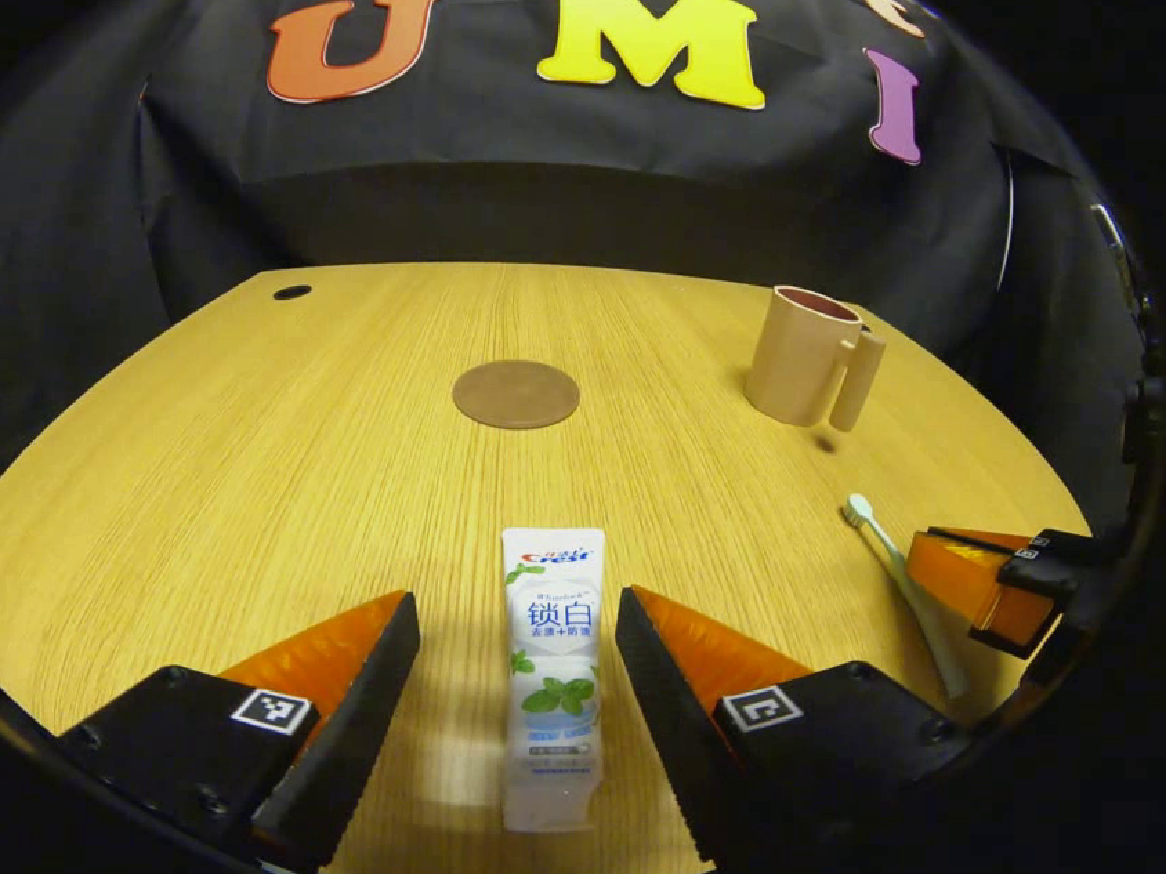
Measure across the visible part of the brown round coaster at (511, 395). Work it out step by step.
Physical span ~ 9.3 cm
Edge pixels: (453, 394), (578, 394)
Span in the image = 578 - 453 = 125 px
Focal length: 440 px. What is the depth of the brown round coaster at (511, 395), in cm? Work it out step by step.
Depth = focal length * physical span / span in the image = 440 * 9.3 / 125 = 32.7 cm
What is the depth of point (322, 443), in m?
0.27
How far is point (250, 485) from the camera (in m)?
0.23
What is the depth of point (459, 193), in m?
0.53
